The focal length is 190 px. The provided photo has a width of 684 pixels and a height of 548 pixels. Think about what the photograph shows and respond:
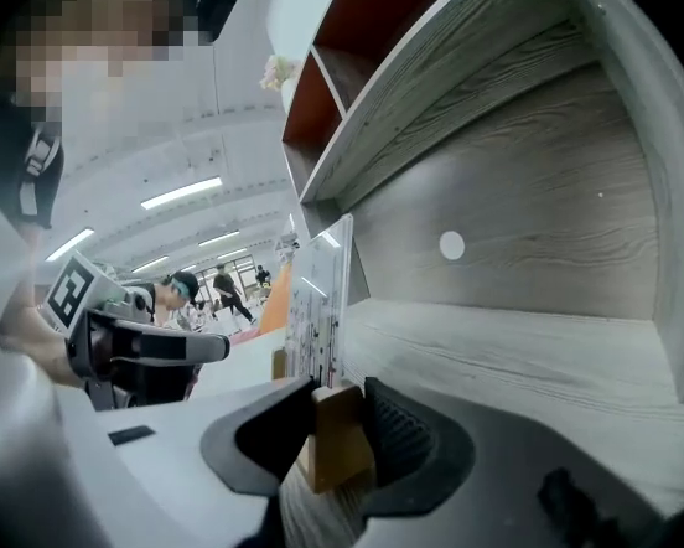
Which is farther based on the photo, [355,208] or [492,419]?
[355,208]

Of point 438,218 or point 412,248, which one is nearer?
point 438,218

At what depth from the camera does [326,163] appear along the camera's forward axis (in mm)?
335

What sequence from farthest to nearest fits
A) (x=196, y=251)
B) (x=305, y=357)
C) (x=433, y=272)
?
(x=196, y=251)
(x=433, y=272)
(x=305, y=357)

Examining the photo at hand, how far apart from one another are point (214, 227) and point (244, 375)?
4646 millimetres

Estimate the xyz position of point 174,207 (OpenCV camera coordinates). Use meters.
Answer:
(-3.177, -1.323, 2.754)

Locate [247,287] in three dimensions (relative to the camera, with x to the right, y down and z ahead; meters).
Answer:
(-2.204, 0.282, 4.045)

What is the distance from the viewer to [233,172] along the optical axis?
2724 mm

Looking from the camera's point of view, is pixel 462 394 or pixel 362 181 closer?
pixel 462 394

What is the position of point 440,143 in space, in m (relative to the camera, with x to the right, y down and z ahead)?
(0.154, -0.208, 0.245)

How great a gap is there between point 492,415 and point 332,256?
0.167m

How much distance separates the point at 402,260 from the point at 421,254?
0.204ft

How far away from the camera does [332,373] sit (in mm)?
93

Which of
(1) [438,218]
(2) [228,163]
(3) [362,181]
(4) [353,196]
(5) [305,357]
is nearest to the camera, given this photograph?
(5) [305,357]

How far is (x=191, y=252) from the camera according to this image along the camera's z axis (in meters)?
3.604

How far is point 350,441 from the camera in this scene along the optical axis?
7.9 cm

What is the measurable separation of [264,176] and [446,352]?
3964mm

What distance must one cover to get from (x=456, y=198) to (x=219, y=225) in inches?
188.53

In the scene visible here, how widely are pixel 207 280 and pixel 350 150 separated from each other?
4.645 m

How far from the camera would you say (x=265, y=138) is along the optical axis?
7.372 feet

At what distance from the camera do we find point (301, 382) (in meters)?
0.092

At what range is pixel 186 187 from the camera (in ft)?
6.551

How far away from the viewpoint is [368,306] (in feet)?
1.585
